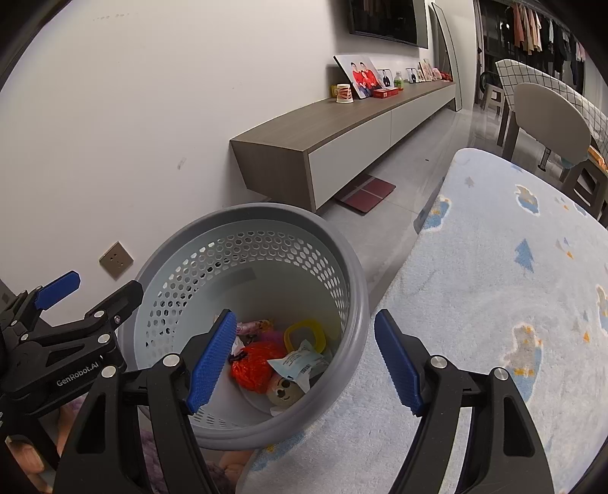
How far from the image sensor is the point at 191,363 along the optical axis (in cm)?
7.3

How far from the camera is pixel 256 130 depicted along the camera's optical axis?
687mm

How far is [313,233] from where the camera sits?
0.246 m

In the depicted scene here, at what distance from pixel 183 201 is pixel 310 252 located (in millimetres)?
564

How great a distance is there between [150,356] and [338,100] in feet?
3.392

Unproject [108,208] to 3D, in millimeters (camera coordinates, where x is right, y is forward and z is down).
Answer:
(-536, 458, -139)

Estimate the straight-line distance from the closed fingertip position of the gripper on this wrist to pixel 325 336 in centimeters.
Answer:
26.0

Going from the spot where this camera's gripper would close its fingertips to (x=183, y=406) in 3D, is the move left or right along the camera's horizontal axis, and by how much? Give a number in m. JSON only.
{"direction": "left", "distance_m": 0.040}

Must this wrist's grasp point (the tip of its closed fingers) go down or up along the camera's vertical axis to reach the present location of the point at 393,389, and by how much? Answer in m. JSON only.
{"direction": "down", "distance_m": 0.060}

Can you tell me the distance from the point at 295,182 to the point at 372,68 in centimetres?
90.0

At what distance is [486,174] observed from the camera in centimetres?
29.9

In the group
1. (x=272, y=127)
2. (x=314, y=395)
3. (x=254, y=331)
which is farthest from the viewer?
(x=272, y=127)

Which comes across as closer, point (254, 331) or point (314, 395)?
point (314, 395)

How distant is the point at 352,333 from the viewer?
15.7 centimetres

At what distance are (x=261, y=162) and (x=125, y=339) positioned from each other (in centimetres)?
60.7

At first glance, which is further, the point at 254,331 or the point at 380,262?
the point at 380,262

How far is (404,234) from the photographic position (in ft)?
2.696

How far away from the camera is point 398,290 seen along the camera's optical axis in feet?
0.648

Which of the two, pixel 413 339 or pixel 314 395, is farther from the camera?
pixel 314 395

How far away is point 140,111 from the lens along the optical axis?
0.406 meters

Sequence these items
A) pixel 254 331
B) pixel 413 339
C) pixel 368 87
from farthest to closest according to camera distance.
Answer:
pixel 368 87 > pixel 254 331 > pixel 413 339

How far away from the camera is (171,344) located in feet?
0.856

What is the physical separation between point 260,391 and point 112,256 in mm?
560

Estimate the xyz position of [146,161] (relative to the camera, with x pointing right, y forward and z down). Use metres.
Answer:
(-0.438, 0.492, -0.271)

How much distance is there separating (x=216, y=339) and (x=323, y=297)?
226 millimetres

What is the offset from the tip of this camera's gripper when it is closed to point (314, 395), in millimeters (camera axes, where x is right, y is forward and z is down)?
(5, 4, 51)

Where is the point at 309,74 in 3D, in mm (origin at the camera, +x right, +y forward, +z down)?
(20, 745, -769)
